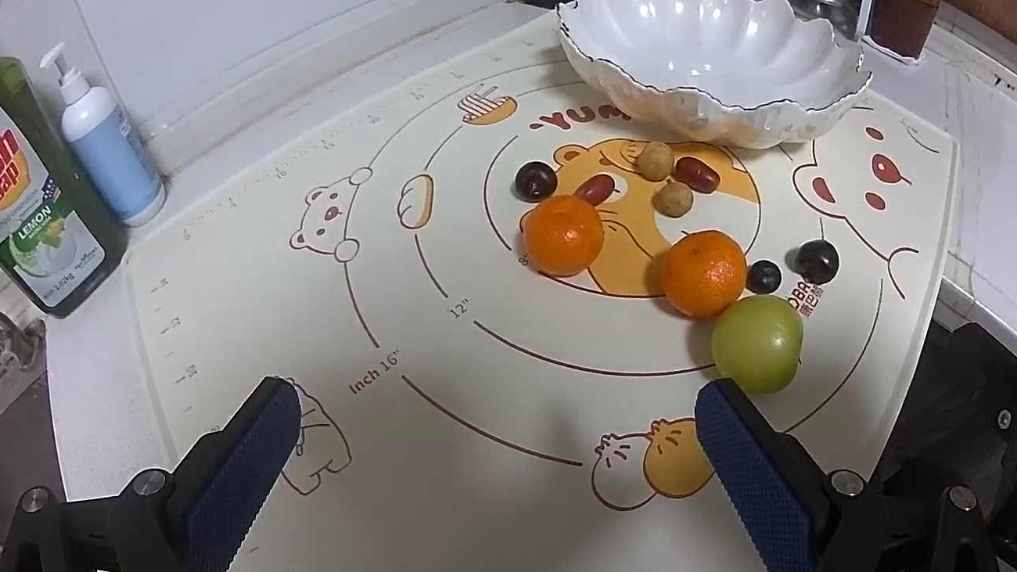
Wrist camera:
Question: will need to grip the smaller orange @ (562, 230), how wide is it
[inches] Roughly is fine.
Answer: Around 2 in.

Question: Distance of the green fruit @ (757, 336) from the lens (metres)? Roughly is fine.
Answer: Around 0.19 m.

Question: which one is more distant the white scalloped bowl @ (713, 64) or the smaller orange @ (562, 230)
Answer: The white scalloped bowl.

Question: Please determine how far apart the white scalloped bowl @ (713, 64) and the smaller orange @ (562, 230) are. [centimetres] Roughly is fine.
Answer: Around 30 cm.

